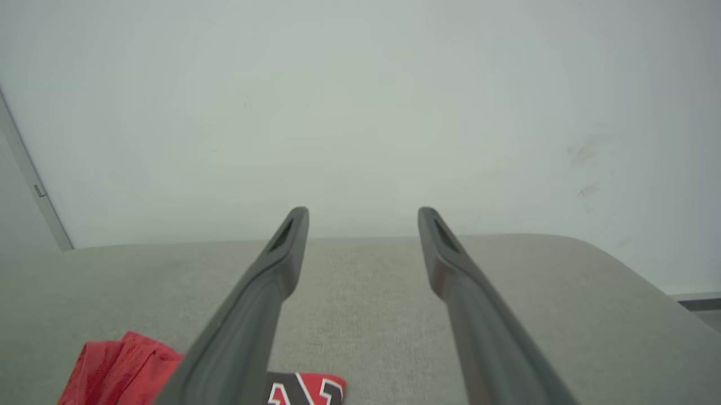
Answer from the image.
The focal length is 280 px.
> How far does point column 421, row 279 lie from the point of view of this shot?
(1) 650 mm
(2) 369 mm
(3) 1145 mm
(2) 369 mm
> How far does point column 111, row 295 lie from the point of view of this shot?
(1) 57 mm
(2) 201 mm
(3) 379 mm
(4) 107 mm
(3) 379 mm
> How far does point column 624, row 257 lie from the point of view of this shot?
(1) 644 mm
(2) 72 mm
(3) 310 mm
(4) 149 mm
(1) 644 mm
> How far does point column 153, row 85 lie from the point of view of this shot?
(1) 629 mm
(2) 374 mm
(1) 629 mm
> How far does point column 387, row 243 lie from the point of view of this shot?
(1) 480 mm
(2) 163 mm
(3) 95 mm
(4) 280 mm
(1) 480 mm
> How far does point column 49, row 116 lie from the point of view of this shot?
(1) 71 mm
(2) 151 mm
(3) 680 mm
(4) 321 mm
(3) 680 mm
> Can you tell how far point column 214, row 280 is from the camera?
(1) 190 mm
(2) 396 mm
(2) 396 mm
